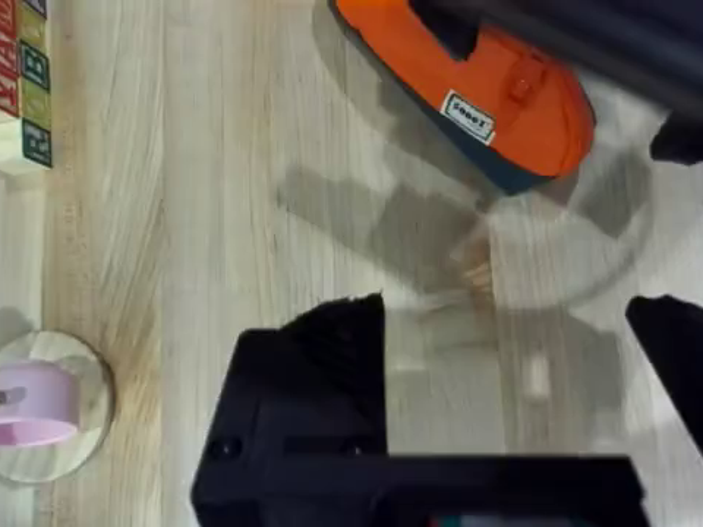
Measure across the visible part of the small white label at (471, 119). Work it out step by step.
Actual size ≈ 3.8 cm
Opposite edges: (443, 100), (494, 134)
Apparent size = √((494 - 443)² + (134 - 100)²) = 61 px
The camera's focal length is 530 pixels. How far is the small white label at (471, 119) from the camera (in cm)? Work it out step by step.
Depth = focal length × actual size / apparent size = 530 × 3.8 / 61 = 33.0 cm
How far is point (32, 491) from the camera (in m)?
0.364
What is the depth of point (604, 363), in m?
0.337
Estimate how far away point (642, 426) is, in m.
0.330
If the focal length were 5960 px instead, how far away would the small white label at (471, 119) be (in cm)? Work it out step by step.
Depth = focal length × actual size / apparent size = 5960 × 3.8 / 61 = 371.3 cm
